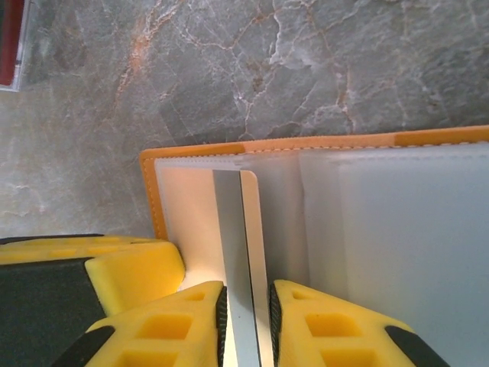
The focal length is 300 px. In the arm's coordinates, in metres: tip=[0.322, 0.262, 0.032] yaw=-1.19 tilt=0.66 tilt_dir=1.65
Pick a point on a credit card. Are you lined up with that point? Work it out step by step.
Credit card: pixel (244, 237)
Spot straight below the gripper: (251, 291)
Error right in the image: about -0.003 m
Error up in the image: about 0.017 m
Image right, in the arm's axes = (cos(yaw), sin(yaw)) = (cos(-1.19), sin(-1.19)) = (0.372, -0.928)
Image up, in the arm's axes = (-sin(yaw), cos(yaw)) = (0.928, 0.372)
Move = error right * image right + error up * image up = -0.003 * (0.372, -0.928) + 0.017 * (0.928, 0.372) = (0.015, 0.009) m
New position = tip + move = (0.322, 0.262) + (0.015, 0.009) = (0.337, 0.271) m
Distance to move = sqrt(0.015^2 + 0.009^2) = 0.017 m
Lined up (within 0.02 m)? 0.017 < 0.02, so yes
